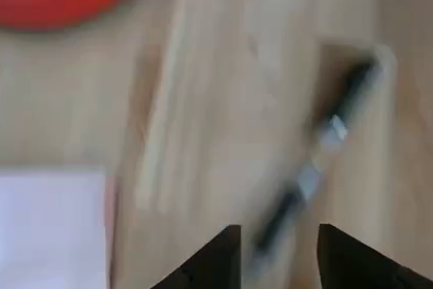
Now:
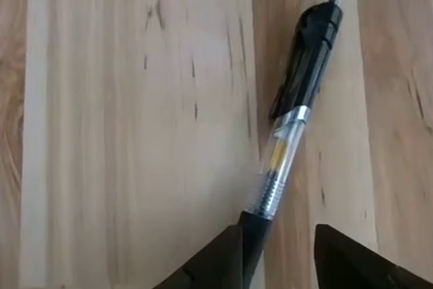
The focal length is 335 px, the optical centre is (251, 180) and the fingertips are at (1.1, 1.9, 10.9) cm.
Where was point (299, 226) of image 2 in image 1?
[327, 213]
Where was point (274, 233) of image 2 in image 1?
[307, 213]
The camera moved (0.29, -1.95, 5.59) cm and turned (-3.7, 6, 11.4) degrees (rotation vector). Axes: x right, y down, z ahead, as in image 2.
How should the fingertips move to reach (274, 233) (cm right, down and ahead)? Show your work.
Match in image 1: (307, 213)
Lens distortion: small
With the camera's turn undone = (307, 213) rotated by (3.7, -6, -11.4) degrees = (275, 183)
Shift in y = 183 - 233 = -50 px
Pixels from centre = 183 - 180 = 3 px
Depth = (focal length × move down - pixels from centre × move ahead) / shift = (335 × (-1.95) - 3 × 5.59) / (-50) = (-653.25 - 16.77) / (-50) = -670.02 / (-50) = 13.4 cm
Right of the camera = (x - centre x) × depth / focal length = (274 - 251) × 13.4 / 335 = 0.9 cm
Down from the camera = (y - centre y) × depth / focal length = (233 - 180) × 13.4 / 335 = 2.1 cm
Offset = (right, down, depth) - fingertips = (0.9, 2.1, 13.4) - (1.1, 1.9, 10.9) = (-0.2, 0.2, 2.5) cm
Between the fingers? no
